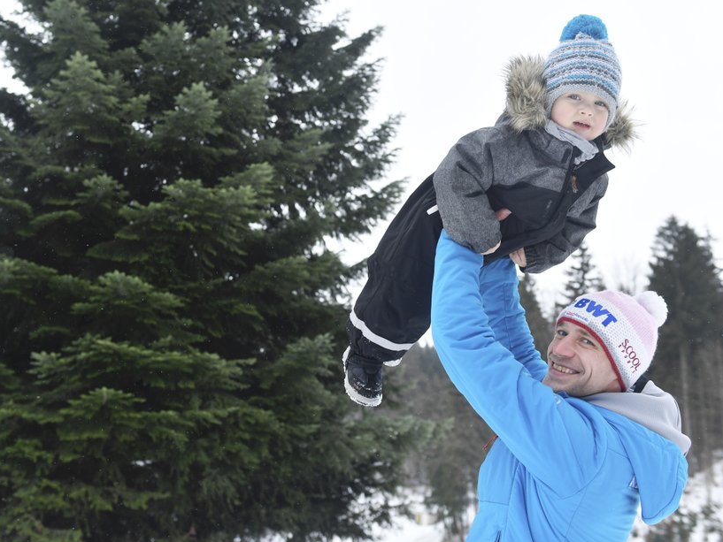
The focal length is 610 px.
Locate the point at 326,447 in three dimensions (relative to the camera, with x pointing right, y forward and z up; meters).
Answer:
(-0.36, 6.12, -1.77)

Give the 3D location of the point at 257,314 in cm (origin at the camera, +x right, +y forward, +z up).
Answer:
(-98, 575, -41)

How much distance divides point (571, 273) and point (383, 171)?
1643 centimetres

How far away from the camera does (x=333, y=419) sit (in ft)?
21.5

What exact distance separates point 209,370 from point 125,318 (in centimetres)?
89

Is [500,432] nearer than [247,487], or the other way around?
[500,432]

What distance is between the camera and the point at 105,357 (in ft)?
15.9

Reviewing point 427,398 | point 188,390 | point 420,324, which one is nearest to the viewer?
point 420,324

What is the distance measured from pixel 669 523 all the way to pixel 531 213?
18878 mm

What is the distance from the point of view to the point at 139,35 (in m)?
6.71

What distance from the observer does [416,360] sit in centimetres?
4033

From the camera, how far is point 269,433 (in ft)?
18.4

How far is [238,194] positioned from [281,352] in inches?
78.6

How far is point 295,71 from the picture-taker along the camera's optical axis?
7928 millimetres

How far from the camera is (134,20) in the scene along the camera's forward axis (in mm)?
6617

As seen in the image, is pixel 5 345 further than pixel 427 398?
No

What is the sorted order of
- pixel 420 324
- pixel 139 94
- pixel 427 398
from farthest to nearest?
pixel 427 398, pixel 139 94, pixel 420 324

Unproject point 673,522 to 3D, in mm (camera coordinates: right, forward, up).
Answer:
(8509, 17055, -6882)

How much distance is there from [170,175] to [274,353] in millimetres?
2160

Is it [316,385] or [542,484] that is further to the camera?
[316,385]

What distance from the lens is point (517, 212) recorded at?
56.6 inches

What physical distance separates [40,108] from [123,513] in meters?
3.87

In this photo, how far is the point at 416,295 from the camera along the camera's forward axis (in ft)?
4.94
